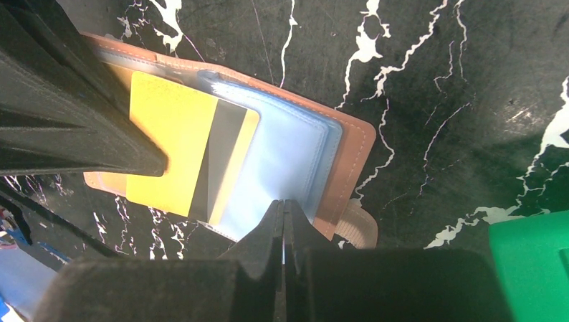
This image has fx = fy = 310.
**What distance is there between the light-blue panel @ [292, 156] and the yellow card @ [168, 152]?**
0.063m.

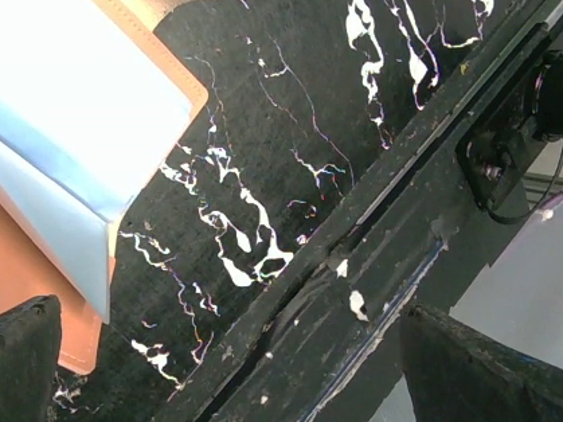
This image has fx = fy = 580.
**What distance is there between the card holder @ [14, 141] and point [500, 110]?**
0.345m.

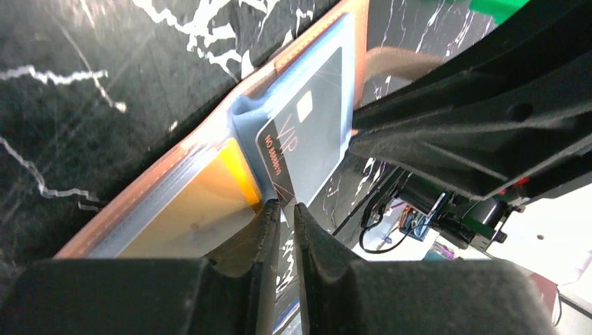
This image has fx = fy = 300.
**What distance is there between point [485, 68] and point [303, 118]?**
0.088m.

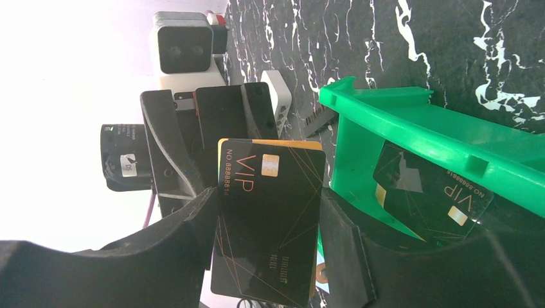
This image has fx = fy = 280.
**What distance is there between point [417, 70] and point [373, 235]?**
0.167m.

